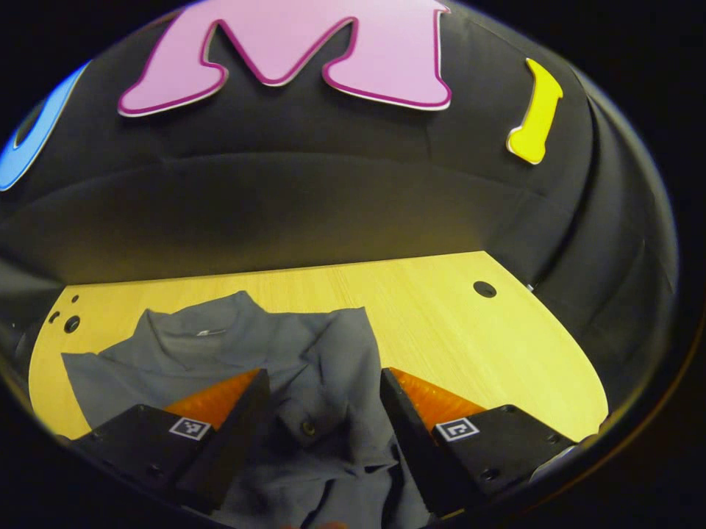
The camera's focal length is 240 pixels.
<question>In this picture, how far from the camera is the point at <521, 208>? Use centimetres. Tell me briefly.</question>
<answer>From the lens, the point at <521, 208> is about 41.9 cm away.</answer>
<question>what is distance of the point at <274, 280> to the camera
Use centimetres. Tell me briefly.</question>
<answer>From the lens, the point at <274, 280> is about 37.7 cm away.</answer>
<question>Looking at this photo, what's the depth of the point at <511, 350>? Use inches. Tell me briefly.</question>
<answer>The camera is separated from the point at <511, 350> by 11.4 in.</answer>
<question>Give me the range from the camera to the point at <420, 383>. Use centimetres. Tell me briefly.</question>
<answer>Looking through the camera, the point at <420, 383> is about 11.5 cm away.</answer>
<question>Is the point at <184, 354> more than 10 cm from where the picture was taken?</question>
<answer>yep</answer>
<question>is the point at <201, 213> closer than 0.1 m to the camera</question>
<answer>nope</answer>
